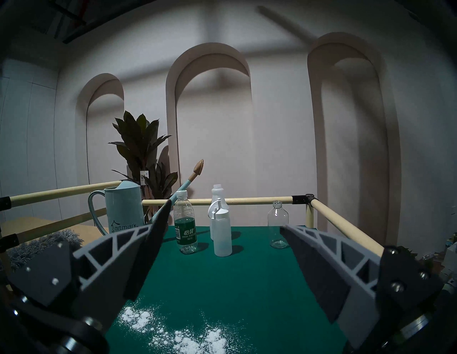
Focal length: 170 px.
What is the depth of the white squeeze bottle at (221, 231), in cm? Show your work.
Actual size: about 15.7 cm
Edge pixels: (216, 200), (225, 256)
Apparent size = sqrt((225 - 216)^2 + (256 - 200)^2) = 57 px
Distance = focal length * actual size / apparent size = 170 * 15.7 / 57 = 46.8 cm
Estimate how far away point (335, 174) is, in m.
1.550
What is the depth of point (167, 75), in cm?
157.3
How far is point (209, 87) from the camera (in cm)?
170.6
